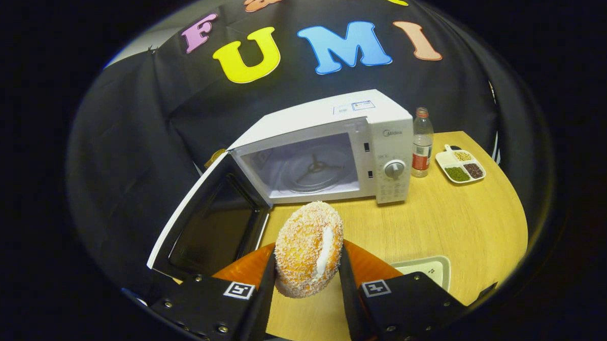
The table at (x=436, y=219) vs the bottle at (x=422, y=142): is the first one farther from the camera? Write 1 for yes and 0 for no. 0
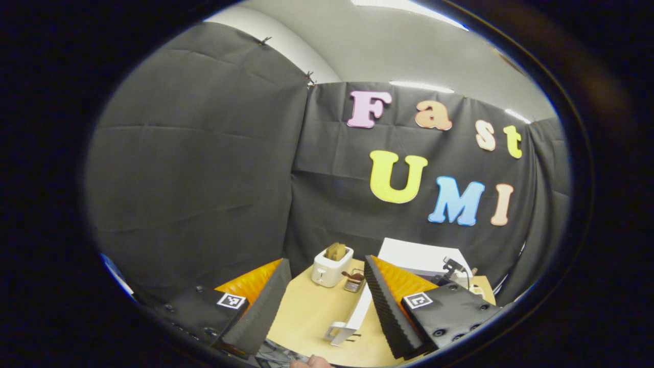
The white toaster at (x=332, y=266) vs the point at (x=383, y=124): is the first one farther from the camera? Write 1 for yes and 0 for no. 0
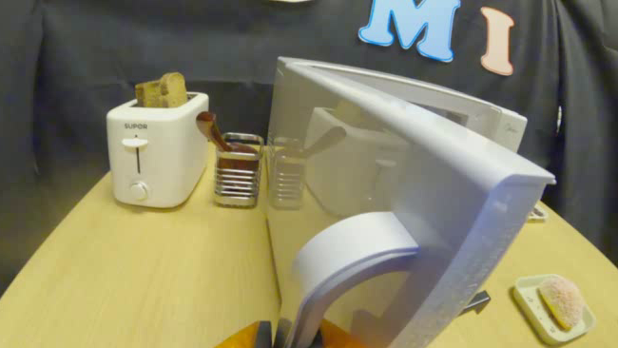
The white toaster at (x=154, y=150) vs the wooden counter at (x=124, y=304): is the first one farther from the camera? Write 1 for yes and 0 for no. 1
